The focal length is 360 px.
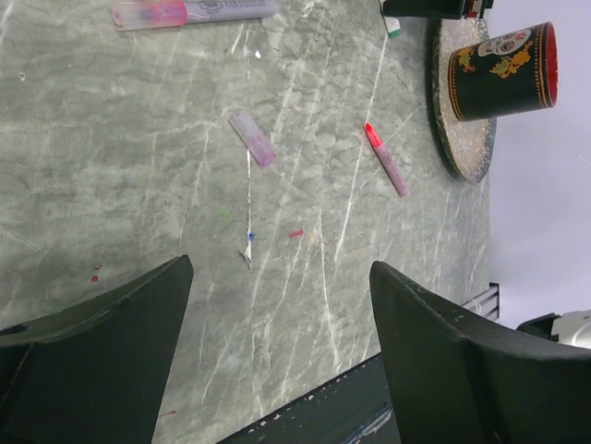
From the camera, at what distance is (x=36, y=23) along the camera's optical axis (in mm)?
154

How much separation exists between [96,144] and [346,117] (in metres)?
0.219

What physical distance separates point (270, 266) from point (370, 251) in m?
0.138

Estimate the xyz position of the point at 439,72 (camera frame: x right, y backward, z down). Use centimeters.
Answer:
(17.5, -43.4, -18.3)

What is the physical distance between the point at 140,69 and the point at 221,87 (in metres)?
0.052

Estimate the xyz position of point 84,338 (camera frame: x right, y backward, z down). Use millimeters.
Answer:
(-44, -76, 24)

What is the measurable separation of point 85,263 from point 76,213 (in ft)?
0.078

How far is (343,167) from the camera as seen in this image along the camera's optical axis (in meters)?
0.324

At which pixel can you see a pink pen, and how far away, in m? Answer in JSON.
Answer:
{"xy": [385, 159], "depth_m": 0.365}

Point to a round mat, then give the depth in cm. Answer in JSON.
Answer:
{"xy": [462, 139], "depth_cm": 53.6}

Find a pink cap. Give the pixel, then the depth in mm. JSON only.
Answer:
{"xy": [253, 139], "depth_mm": 237}

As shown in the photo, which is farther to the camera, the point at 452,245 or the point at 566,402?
the point at 452,245

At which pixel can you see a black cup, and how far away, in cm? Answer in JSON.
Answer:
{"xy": [503, 72], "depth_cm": 44.4}

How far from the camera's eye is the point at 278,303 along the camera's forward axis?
266 millimetres

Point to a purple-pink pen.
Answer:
[194, 12]

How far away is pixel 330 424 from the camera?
0.310 m

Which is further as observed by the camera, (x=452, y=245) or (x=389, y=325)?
(x=452, y=245)

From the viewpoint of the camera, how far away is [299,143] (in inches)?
11.07

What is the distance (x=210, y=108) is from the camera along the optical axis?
22.0 cm

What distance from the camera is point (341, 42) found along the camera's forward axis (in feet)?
1.053

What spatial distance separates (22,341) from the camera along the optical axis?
6.4 centimetres

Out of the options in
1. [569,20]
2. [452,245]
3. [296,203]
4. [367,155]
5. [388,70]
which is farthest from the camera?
[569,20]
